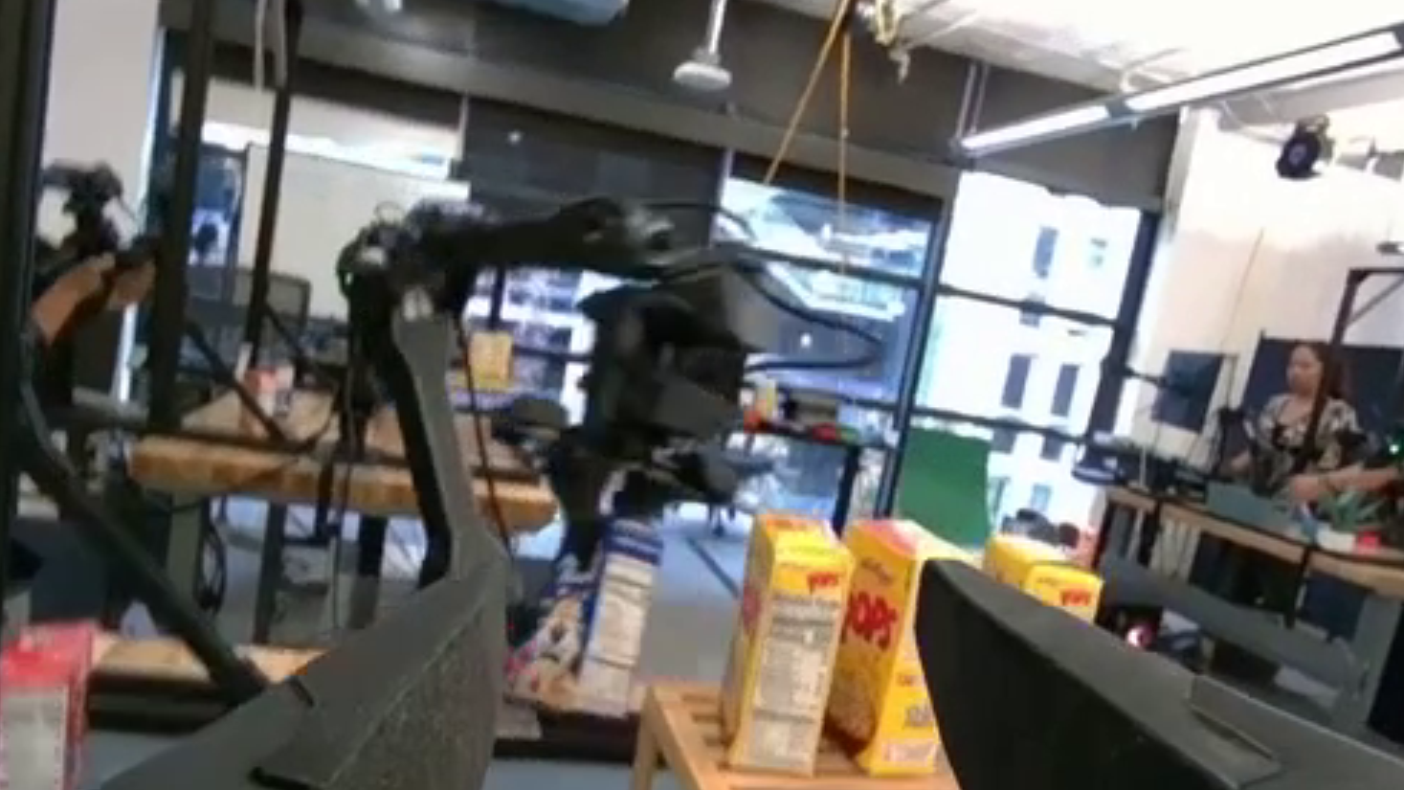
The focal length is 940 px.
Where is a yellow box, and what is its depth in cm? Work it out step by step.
Position in the image: (1032, 561)
Endpoints: (985, 546), (1098, 595)
Apparent span = sqrt((1098 - 985)**2 + (595 - 546)**2) = 123 px
Real span ~ 6.9 cm
Depth = focal length * real span / apparent span = 940 * 6.9 / 123 = 52.7 cm
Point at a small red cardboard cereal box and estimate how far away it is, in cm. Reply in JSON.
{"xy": [41, 667], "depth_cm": 56.5}
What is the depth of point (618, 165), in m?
4.440
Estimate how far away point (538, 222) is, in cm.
72.2
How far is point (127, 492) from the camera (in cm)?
169.3
